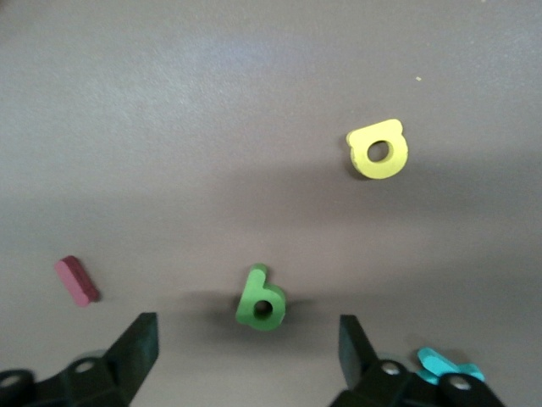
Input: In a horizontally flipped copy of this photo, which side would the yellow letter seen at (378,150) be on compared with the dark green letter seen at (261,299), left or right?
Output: left
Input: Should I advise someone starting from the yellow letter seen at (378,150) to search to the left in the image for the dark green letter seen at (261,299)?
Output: yes
